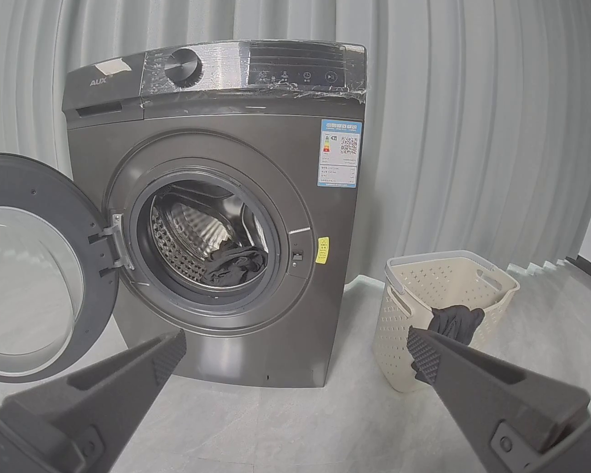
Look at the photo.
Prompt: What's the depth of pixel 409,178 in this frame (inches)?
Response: 36.4 in

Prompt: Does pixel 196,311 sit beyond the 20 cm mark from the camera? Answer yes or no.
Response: yes

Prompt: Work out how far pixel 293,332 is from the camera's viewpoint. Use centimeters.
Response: 53.2 cm

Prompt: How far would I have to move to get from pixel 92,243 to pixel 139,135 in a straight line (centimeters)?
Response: 23.3 cm

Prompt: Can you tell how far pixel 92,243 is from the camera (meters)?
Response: 0.377 m

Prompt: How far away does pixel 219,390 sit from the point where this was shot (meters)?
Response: 0.623 m

